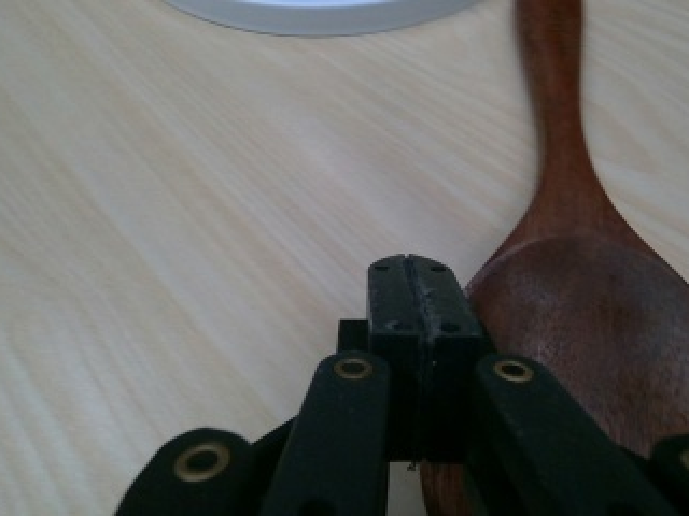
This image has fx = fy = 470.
Of the point at (466, 138) and the point at (403, 407), the more distant from the viewpoint is the point at (466, 138).
The camera sees the point at (31, 422) at a depth of 0.121 meters.
From where the picture was taken, the point at (332, 216) is about 0.142 meters away.
From the lens, the point at (655, 375) is about 0.089 meters away.
Between the point at (332, 216) and the point at (608, 188), the distance is 0.085 meters.
The straight-line distance between the point at (403, 407) and the point at (31, 422) is 0.102 meters.
The camera's distance to the point at (608, 188) comes out to 0.140 meters.
